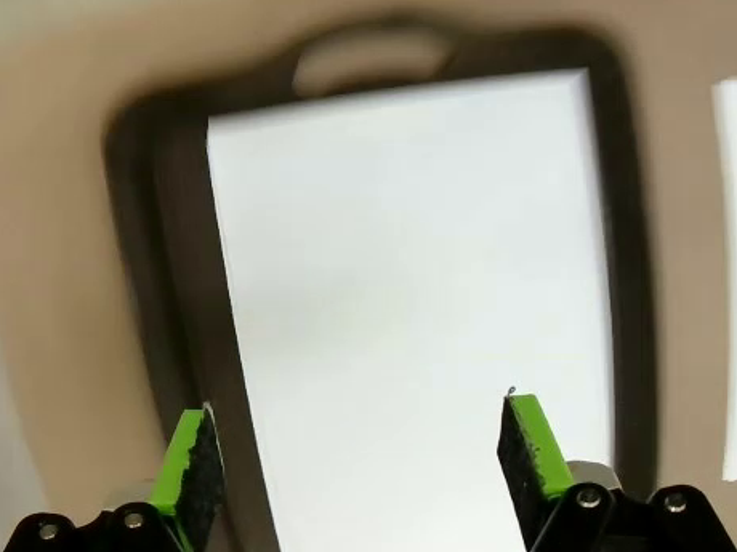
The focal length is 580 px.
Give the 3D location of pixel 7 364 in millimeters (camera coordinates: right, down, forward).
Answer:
(-213, 54, 293)

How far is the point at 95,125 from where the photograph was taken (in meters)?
0.277

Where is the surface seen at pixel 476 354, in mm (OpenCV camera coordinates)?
(63, 45, 327)

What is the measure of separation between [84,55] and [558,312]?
307 millimetres

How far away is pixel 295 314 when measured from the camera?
0.310 meters

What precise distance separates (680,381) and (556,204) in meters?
0.159

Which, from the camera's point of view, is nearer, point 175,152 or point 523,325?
point 175,152

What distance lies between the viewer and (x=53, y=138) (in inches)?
10.83

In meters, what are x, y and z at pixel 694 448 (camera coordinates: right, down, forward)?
(0.239, 0.127, 0.364)

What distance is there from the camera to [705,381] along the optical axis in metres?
0.358

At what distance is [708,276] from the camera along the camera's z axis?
346 millimetres

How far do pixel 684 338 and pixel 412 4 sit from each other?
10.84 inches

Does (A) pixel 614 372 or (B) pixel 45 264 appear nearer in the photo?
(B) pixel 45 264

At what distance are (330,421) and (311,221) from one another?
11.4 cm

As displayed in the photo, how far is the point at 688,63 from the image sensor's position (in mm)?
322

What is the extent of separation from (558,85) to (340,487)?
0.268 meters

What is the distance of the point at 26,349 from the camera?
29.3 centimetres

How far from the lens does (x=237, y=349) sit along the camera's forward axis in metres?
0.309

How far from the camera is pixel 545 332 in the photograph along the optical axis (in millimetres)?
331

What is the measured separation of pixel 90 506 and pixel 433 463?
0.703ft
